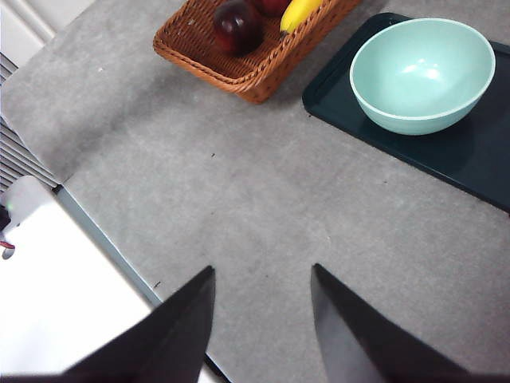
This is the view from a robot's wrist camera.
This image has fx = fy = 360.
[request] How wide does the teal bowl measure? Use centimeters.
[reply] 12.1cm
